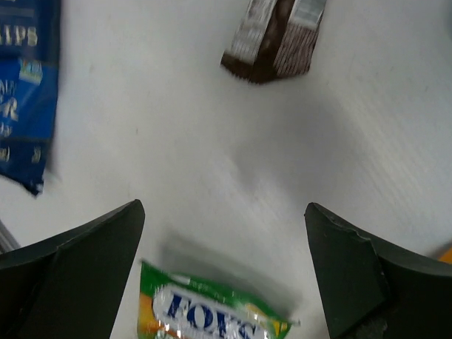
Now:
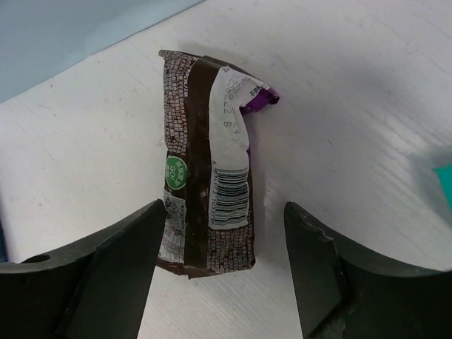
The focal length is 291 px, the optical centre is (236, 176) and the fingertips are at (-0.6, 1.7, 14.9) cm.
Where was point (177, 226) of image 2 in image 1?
[259, 22]
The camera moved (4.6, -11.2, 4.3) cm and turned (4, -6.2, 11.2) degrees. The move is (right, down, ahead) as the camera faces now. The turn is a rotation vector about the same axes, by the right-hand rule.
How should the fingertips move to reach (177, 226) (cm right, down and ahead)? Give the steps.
Same point in image 1: (259, 22)
Lens distortion: small
With the camera's turn undone = (259, 22) rotated by (-4, 6.2, -11.2) degrees = (262, 41)
Shift in y = 41 - 226 = -185 px
Pixels from centre = 41 - 176 = -135 px
Depth = (focal length × move down - pixels from centre × move ahead) / shift = (291 × (-11.2) - (-135) × 4.3) / (-185) = (-3259.2 - (-580.5)) / (-185) = -2678.7 / (-185) = 14.5 cm
Right of the camera = (x - centre x) × depth / focal length = (177 - 236) × 14.5 / 291 = -2.9 cm
Down from the camera = (y - centre y) × depth / focal length = (226 - 176) × 14.5 / 291 = 2.5 cm
From the fingertips = (right, down, depth) - fingertips = (-2.9, 2.5, 14.5) - (-0.6, 1.7, 14.9) = (-2.3, 0.8, -0.4) cm
Between the fingers? maybe
